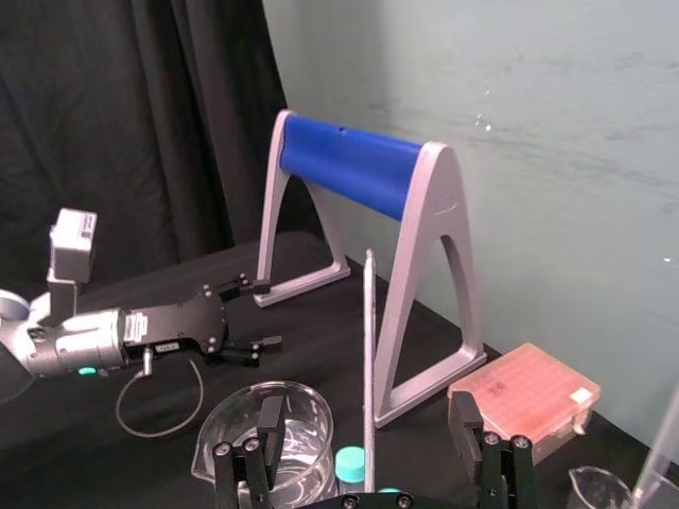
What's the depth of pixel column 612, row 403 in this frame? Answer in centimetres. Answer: 70.2
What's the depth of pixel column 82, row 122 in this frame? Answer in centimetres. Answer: 106.0
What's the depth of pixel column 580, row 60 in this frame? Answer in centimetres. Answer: 57.2
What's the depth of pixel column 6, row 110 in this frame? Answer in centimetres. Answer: 102.2
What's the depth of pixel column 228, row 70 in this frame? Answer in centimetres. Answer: 87.3
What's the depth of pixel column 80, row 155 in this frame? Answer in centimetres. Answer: 109.1
